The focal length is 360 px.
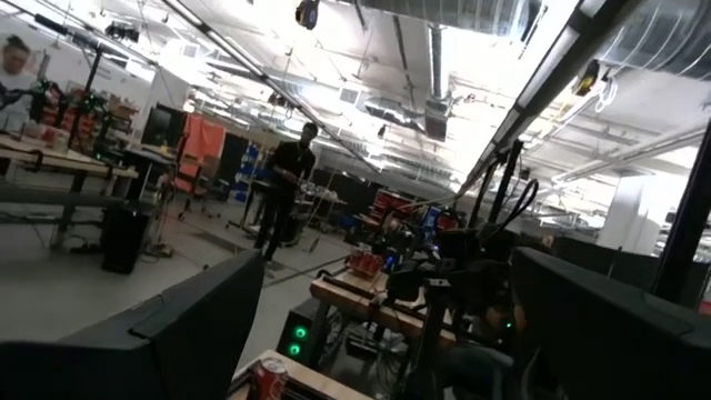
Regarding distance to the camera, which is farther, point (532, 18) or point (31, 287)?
point (31, 287)

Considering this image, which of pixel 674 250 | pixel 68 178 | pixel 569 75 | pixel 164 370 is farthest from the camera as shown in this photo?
pixel 68 178

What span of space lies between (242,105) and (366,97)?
6.393 feet

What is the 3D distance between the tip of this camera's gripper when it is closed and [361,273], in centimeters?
229.0

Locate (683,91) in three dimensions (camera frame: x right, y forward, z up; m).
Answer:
(2.736, 2.990, 0.934)

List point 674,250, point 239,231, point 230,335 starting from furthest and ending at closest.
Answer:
1. point 239,231
2. point 674,250
3. point 230,335

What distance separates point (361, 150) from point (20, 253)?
166.13 inches

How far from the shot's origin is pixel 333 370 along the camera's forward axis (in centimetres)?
257.4

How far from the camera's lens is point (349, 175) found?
5901 millimetres

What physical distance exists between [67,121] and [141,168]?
770 millimetres

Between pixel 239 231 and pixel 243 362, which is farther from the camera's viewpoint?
pixel 239 231

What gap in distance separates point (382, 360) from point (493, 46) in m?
2.759

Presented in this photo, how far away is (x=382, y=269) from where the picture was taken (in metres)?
2.440

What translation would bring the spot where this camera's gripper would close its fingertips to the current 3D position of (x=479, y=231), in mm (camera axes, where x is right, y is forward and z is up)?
(182, 458, -26)

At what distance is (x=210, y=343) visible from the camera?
0.076 metres

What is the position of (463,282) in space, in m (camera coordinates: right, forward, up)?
(0.141, 0.478, -0.106)

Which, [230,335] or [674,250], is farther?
[674,250]

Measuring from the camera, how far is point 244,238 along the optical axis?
5620 millimetres

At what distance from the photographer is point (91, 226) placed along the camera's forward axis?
11.832 ft

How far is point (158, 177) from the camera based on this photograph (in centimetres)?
384.8

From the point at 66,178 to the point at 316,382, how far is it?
12.289 ft

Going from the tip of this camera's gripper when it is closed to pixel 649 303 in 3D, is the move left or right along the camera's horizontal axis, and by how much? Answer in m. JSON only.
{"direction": "right", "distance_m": 0.046}

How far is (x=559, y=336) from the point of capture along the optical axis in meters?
0.085

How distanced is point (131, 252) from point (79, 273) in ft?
1.353

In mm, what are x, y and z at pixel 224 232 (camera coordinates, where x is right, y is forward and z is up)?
(-2054, 5565, -459)

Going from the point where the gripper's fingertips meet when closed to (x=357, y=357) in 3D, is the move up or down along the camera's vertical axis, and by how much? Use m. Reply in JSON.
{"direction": "down", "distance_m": 1.192}

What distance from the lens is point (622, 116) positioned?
12.126ft
